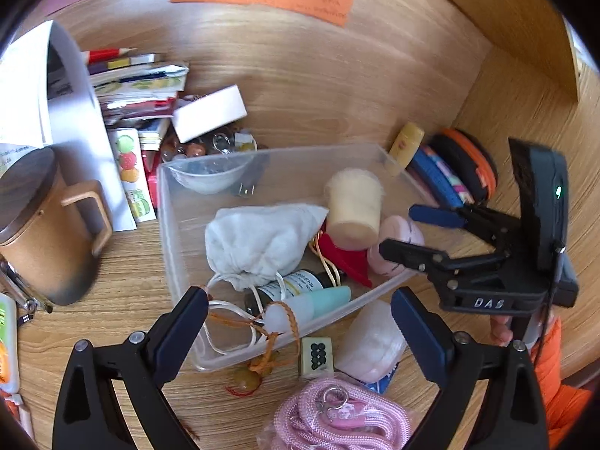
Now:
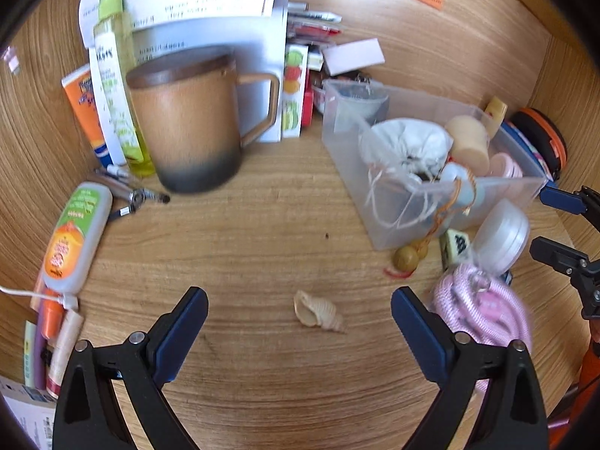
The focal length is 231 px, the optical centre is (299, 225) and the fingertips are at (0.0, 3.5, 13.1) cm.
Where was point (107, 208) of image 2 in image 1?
[14, 316]
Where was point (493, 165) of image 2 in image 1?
[384, 231]
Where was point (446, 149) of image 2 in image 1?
[299, 247]
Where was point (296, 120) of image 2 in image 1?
[147, 205]
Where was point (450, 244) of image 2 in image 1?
[303, 356]
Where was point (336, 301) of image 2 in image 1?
[183, 415]
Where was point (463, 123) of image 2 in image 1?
[349, 182]
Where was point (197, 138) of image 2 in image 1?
[45, 274]
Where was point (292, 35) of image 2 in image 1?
[118, 118]
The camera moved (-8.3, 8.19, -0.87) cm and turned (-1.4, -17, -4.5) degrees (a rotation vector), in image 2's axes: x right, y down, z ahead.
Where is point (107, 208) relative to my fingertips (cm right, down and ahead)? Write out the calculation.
Same point in image 1: (14, 316)
Lens distortion: too large to triangulate
Depth ≈ 15.5 cm
Right of the camera ≈ -17.5 cm
Down from the camera ≈ -1.5 cm
Offset = (right, down, depth) − fingertips = (-17.5, -1.5, 15.5) − (0.0, 3.5, 13.1) = (-17.5, -5.0, 2.4) cm
Between the fingers? no
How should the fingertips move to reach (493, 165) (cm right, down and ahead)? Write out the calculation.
Same point in image 1: (384, 231)
Lens distortion: too large to triangulate
Depth ≈ 19.5 cm
Right of the camera ≈ 23.1 cm
Down from the camera ≈ -7.1 cm
Offset = (right, down, depth) − fingertips = (23.1, -7.1, 19.5) − (0.0, 3.5, 13.1) = (23.1, -10.6, 6.4) cm
Between the fingers? no
